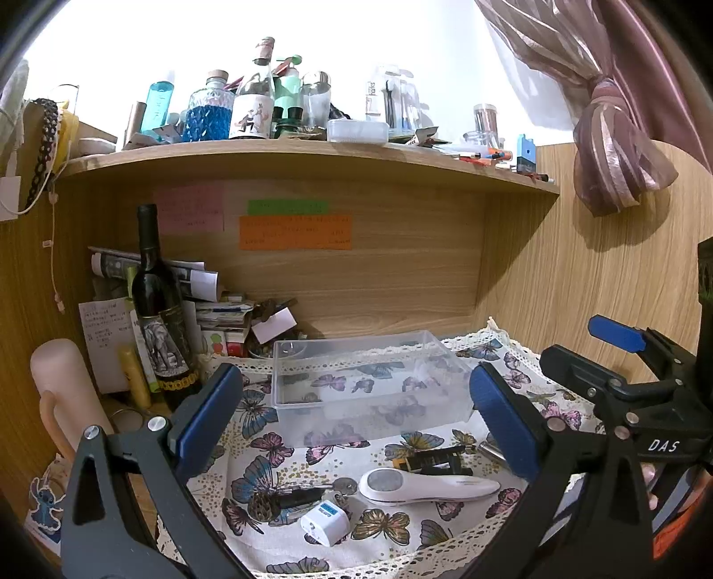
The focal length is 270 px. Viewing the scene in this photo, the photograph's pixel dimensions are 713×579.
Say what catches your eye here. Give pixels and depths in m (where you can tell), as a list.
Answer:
- clear plastic box (366, 378)
- butterfly cloth (249, 427): 0.308 m

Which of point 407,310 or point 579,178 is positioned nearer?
point 579,178

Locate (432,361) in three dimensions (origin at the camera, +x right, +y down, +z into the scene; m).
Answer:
(0.129, 0.125, 0.443)

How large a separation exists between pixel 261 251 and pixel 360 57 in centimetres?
46.6

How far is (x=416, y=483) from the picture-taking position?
0.692ft

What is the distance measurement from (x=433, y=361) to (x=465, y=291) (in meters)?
0.26

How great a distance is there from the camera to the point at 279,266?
0.49 metres

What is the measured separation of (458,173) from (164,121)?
1.434 feet

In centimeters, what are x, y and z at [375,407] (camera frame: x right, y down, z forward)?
(2.2, 13.5, 29.0)

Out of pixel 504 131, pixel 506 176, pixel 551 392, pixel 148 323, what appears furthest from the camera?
pixel 504 131

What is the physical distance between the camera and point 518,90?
436 mm

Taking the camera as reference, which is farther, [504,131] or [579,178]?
[504,131]

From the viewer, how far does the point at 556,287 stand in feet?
1.32

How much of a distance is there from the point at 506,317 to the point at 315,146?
0.51 metres

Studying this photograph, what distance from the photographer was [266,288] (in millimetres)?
496

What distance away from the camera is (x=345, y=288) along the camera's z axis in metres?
0.54

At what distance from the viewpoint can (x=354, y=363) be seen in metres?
0.49

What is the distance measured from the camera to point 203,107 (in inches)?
9.21
